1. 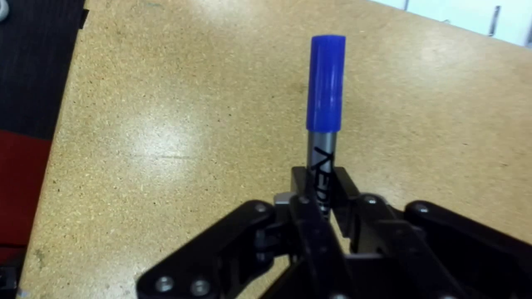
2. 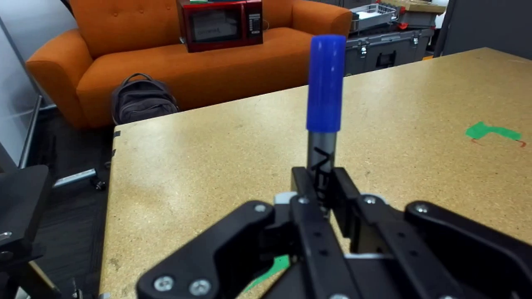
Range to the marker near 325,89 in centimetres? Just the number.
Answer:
14.4
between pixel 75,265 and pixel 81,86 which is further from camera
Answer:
pixel 81,86
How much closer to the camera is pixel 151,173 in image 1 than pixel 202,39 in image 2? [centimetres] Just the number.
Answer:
141.2
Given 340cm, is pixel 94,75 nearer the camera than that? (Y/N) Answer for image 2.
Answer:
Y
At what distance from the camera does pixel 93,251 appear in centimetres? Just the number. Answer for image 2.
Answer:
114.0
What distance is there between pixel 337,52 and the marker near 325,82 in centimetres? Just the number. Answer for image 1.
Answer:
1.7
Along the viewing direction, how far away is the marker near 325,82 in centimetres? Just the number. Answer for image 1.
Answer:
15.8
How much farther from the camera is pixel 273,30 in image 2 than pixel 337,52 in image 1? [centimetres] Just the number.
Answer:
186.0
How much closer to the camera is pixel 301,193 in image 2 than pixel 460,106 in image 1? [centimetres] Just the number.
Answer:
19.9
